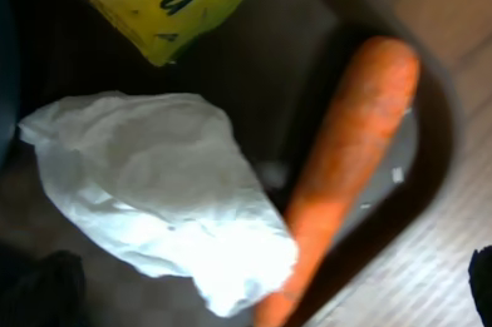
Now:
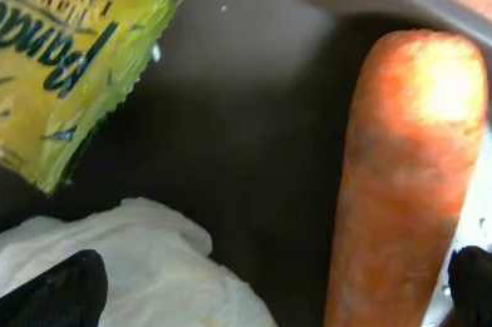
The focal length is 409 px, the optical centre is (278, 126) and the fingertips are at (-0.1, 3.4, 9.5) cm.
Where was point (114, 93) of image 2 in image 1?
[206, 23]
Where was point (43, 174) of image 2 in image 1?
[153, 55]
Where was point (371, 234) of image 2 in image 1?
[338, 140]
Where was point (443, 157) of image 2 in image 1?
[389, 104]
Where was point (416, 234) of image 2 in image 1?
[363, 145]
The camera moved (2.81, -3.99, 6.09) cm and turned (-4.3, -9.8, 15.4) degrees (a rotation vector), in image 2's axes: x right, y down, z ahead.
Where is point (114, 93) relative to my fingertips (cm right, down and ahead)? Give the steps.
Match in image 1: (206, 23)
Lens distortion: small
With the camera's turn undone = (206, 23) rotated by (4.3, 9.8, -15.4) degrees = (246, 6)
Disparity in x = 246 − 114 = 132 px
Pixels from centre = 246 − 278 = -32 px
Depth = (focal length × move right − pixels from centre × move ahead) ÷ disparity = (409 × 2.81 − (-32) × 6.09) ÷ 132 = (1149.29 − (-194.88)) ÷ 132 = 1344.17 ÷ 132 = 10.2 cm
Right of the camera = (x − centre x) × depth ÷ focal length = (114 − 278) × 10.2 ÷ 409 = -4.1 cm
Down from the camera = (y − centre y) × depth ÷ focal length = (93 − 126) × 10.2 ÷ 409 = -0.8 cm
From the fingertips = (right, down, depth) − fingertips = (-4.1, -0.8, 10.2) − (-0.1, 3.4, 9.5) = (-4.0, -4.2, 0.7) cm
Is that point where the fingertips would close? no
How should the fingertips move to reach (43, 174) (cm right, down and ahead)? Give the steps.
Match in image 1: (153, 55)
Lens distortion: small
With the camera's turn undone = (153, 55) rotated by (4.3, 9.8, -15.4) degrees = (207, 53)
Disparity in x = 207 − 43 = 164 px
Pixels from centre = 207 − 278 = -71 px
Depth = (focal length × move right − pixels from centre × move ahead) ÷ disparity = (409 × 2.81 − (-71) × 6.09) ÷ 164 = (1149.29 − (-432.39)) ÷ 164 = 1581.68 ÷ 164 = 9.6 cm
Right of the camera = (x − centre x) × depth ÷ focal length = (43 − 278) × 9.6 ÷ 409 = -5.5 cm
Down from the camera = (y − centre y) × depth ÷ focal length = (174 − 126) × 9.6 ÷ 409 = 1.1 cm
From the fingertips = (right, down, depth) − fingertips = (-5.5, 1.1, 9.6) − (-0.1, 3.4, 9.5) = (-5.4, -2.3, 0.1) cm
Is that point where the fingertips would close? no
